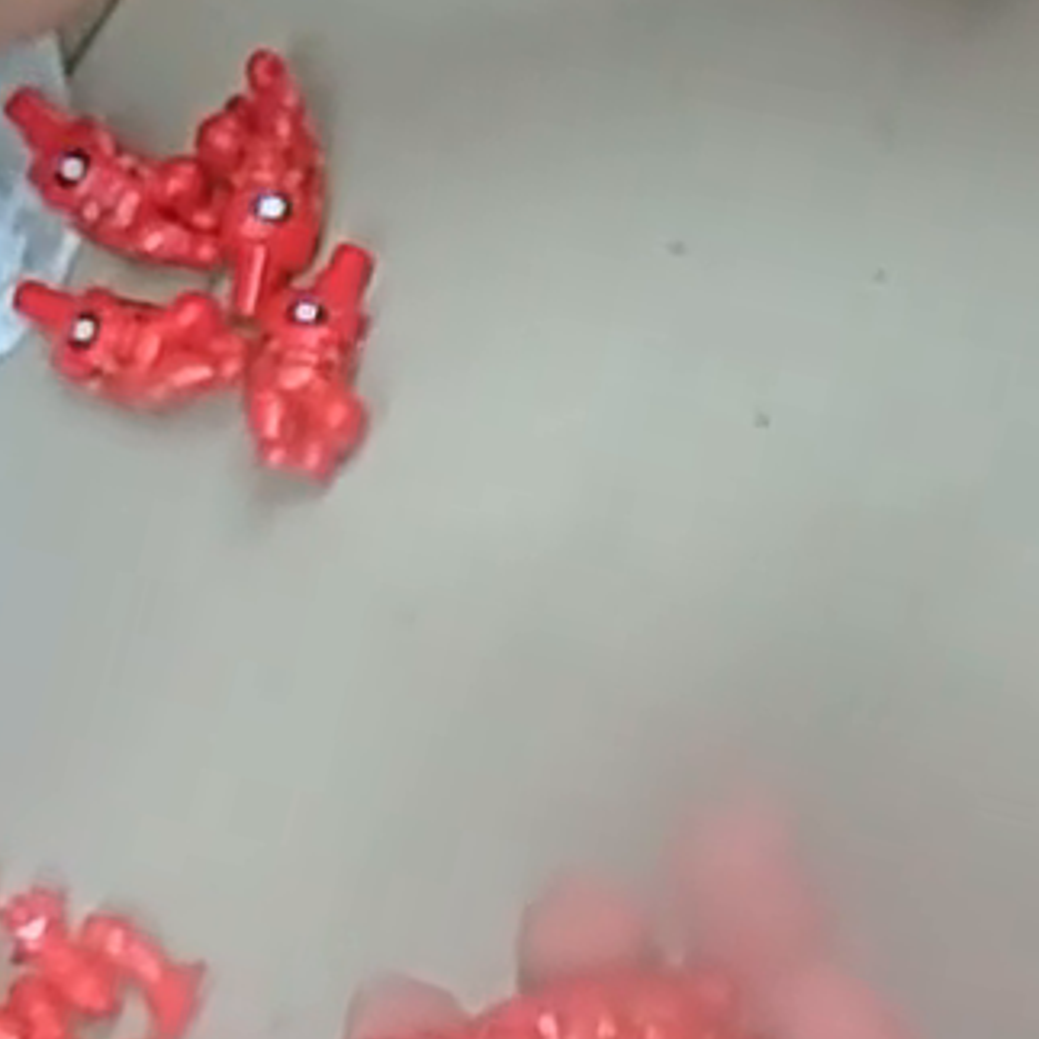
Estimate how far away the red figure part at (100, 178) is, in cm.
36.0
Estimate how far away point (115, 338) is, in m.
0.348
